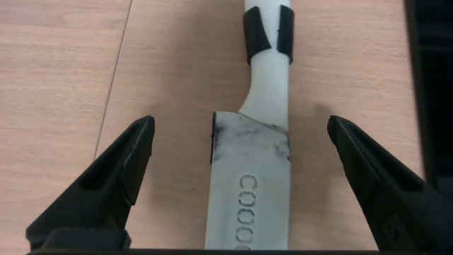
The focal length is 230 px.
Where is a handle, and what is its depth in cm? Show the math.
Position in the image: (265, 106)
Edge pixels: (250, 63), (289, 65)
Size in pixels = √((289 − 250)² + (65 − 63)²) = 39 px
Real size ≈ 2.4 cm
Depth = focal length × real size ÷ size in pixels = 230 × 2.4 ÷ 39 = 14.2 cm
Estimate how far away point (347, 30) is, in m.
0.163
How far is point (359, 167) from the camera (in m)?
0.096
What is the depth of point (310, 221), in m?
0.139
